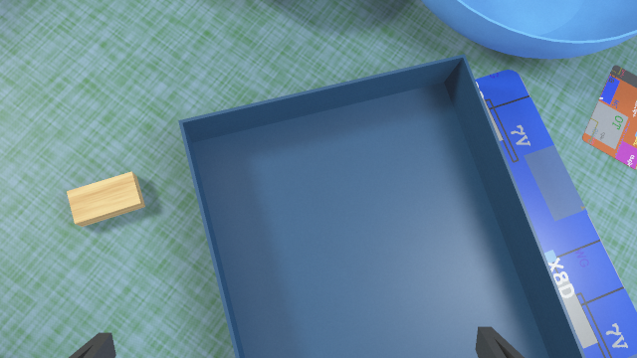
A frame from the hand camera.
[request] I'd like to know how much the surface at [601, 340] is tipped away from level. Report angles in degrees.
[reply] 0°.
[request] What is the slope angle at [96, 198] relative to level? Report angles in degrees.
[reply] 0°.
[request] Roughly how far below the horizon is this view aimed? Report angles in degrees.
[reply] 74°.
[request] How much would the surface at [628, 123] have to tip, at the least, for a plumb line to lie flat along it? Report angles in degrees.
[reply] 90°.
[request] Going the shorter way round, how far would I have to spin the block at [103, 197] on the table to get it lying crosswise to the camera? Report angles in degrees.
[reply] 20°.
